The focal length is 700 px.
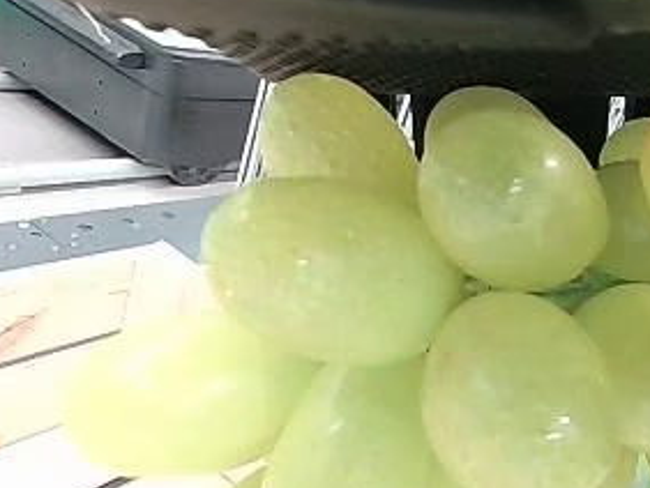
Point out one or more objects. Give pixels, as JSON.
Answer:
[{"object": "green grapes", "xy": [439, 420]}]

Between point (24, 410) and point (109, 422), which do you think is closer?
point (109, 422)

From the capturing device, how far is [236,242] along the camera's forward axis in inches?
3.22

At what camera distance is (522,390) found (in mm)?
69

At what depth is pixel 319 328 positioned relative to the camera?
0.259ft

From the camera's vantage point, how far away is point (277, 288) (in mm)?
79

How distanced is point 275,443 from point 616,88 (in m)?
0.066

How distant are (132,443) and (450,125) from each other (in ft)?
0.176

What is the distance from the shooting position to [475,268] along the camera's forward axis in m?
0.079

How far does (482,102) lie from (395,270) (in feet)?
0.076

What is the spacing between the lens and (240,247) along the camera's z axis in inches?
3.20

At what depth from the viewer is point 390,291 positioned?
0.078 meters

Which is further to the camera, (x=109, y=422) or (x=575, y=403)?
(x=109, y=422)

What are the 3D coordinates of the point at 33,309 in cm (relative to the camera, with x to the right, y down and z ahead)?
(-16.3, 4.0, 45.5)

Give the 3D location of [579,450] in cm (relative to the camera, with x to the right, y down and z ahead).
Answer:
(2.6, 2.1, 6.7)

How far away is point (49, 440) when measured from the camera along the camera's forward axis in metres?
0.513
